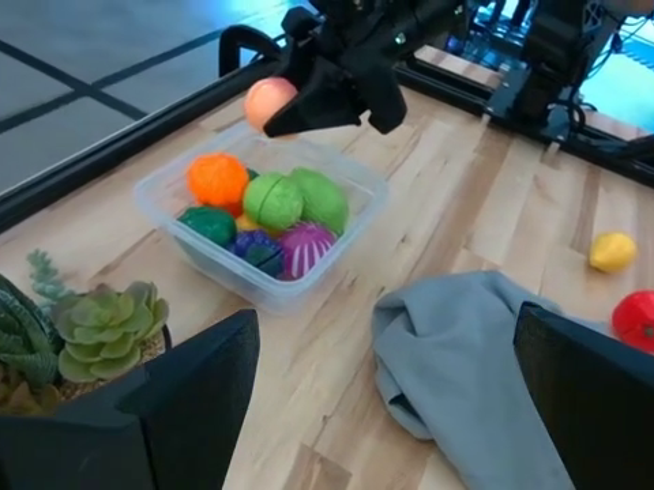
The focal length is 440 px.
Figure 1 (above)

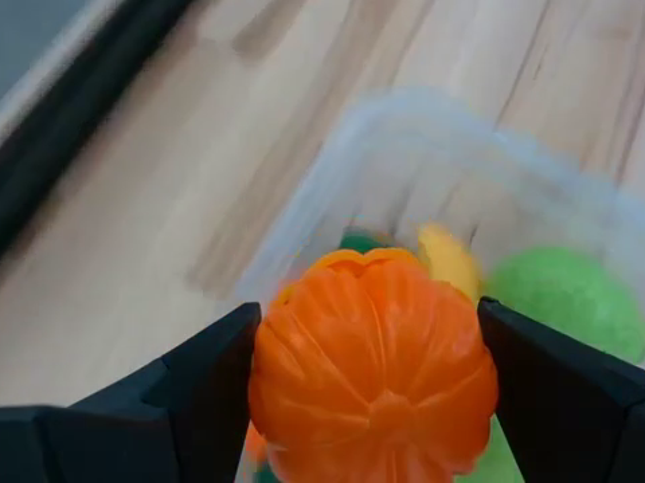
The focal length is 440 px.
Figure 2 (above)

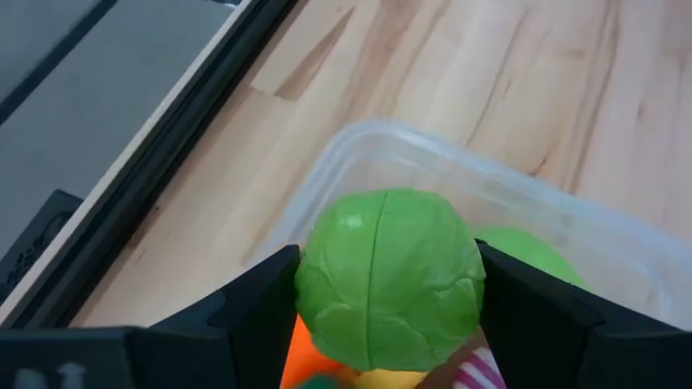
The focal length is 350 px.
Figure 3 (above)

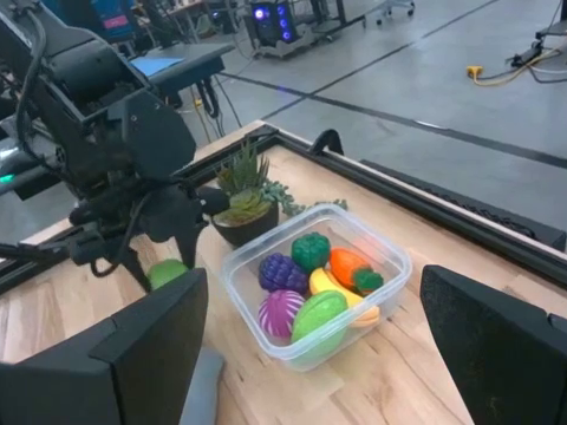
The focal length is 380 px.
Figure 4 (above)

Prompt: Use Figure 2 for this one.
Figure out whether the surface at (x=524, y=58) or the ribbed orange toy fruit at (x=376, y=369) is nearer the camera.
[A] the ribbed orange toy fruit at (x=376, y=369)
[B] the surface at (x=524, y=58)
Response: A

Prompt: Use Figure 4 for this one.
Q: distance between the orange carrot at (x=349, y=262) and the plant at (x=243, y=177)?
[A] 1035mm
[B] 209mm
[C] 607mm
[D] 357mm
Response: B

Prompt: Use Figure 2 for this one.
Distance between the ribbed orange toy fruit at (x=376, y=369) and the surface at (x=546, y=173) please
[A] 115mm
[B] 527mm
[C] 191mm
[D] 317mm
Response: C

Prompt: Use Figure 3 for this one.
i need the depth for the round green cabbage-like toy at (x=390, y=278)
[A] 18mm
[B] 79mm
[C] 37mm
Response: B

